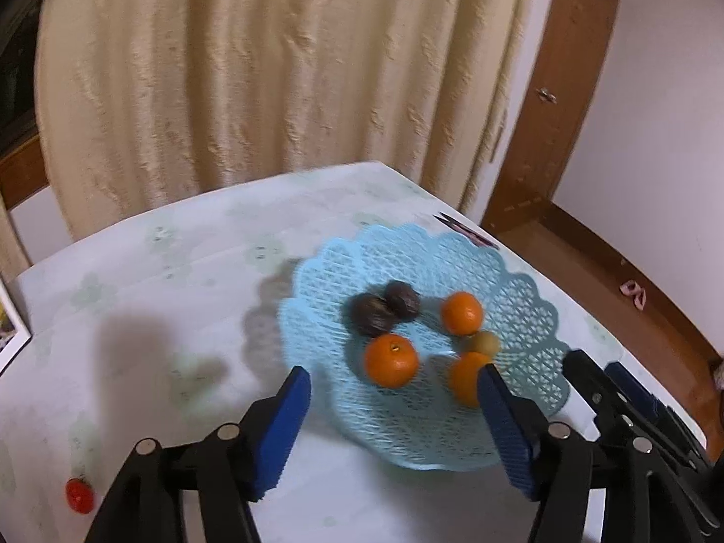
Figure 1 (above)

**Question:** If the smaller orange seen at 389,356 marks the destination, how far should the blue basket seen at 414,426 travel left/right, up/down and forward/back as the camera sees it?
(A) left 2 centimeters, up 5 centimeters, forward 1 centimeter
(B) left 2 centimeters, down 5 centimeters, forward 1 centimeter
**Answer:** A

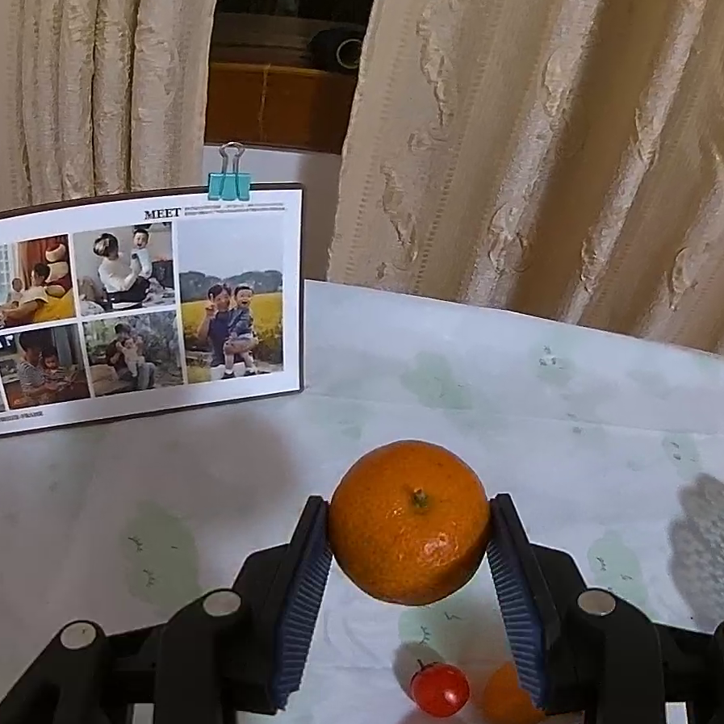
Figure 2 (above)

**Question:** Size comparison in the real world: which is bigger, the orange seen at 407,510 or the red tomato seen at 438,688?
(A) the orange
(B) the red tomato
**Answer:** A

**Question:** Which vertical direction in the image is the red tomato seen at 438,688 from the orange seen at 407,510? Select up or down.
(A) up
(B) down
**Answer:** B

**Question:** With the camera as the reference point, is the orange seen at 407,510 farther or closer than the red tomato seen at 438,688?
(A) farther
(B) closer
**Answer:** B

